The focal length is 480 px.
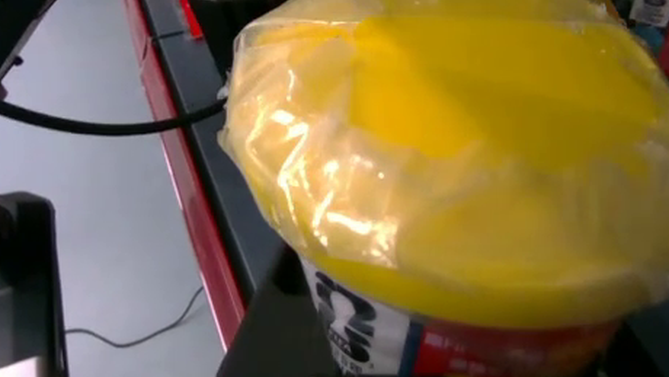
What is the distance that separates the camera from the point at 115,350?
1173 mm

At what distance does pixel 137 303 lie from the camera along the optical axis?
1.224m

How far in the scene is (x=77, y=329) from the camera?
1208 millimetres

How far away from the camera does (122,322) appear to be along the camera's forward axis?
1.201 meters

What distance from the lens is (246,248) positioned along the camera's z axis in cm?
32.0

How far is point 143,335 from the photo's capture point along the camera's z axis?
1173mm

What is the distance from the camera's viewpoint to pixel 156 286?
124.2cm
